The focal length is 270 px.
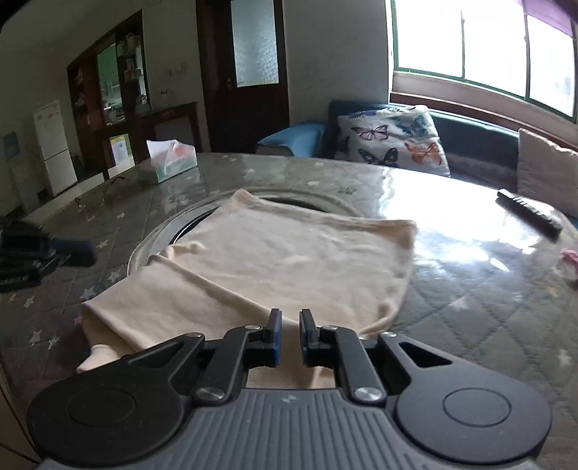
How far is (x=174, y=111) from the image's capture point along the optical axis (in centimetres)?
203.8

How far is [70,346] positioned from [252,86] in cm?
250.3

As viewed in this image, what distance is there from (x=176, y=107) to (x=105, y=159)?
3.228 ft

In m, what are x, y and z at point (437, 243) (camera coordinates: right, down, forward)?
(0.190, -0.009, 0.303)

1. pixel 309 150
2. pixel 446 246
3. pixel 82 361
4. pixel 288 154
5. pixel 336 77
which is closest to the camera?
pixel 82 361

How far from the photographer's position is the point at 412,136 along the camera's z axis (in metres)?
1.330

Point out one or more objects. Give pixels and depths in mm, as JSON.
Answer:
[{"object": "tissue box", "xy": [172, 159], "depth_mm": 547}]

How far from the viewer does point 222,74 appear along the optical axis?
214.8 centimetres

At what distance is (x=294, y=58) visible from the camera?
5.449 feet

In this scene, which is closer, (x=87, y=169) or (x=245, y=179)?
(x=245, y=179)

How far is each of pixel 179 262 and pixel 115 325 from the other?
0.121 meters

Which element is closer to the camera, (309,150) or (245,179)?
(245,179)

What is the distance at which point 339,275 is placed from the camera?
0.868ft

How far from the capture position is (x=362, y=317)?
214mm

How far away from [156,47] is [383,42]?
2253mm

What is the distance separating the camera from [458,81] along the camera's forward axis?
1659 mm

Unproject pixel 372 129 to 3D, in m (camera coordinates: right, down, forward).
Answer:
(0.484, -0.706, 1.387)

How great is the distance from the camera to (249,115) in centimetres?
225.7
